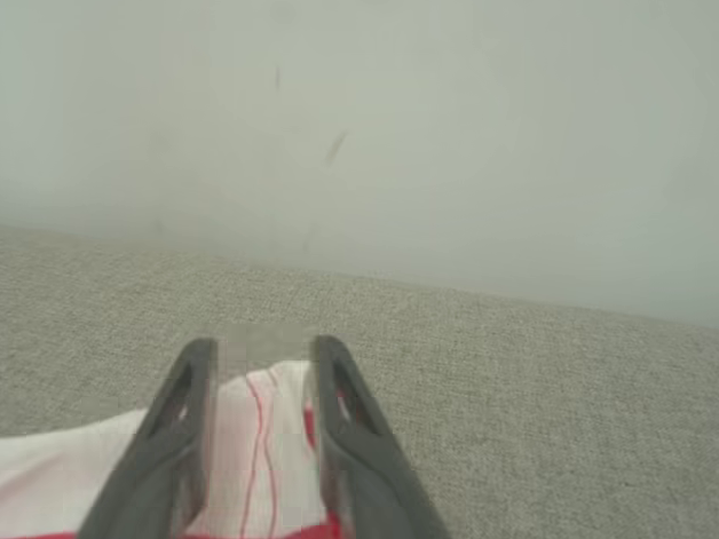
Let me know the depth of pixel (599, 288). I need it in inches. 14.1in
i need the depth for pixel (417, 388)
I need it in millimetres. 146mm
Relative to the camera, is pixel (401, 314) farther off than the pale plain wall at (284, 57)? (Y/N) N
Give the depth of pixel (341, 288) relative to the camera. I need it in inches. 7.2in
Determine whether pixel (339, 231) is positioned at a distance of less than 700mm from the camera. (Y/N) Y
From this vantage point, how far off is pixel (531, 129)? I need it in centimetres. 32.1cm
